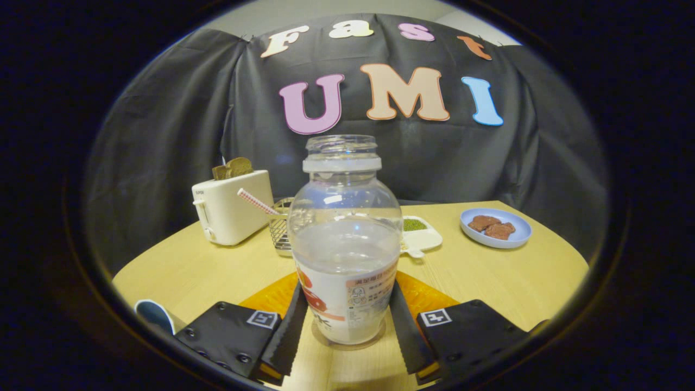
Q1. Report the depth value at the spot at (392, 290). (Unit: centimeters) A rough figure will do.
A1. Around 11 cm.

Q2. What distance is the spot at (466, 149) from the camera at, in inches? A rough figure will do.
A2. It's about 22 in away.

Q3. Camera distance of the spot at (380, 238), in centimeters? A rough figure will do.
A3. About 8 cm from the camera.

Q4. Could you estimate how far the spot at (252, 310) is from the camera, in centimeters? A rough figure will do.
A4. The camera is 6 cm from the spot at (252, 310).

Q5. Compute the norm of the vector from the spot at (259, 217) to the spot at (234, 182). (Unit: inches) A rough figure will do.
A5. I get 5 in.

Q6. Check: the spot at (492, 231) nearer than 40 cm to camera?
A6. Yes

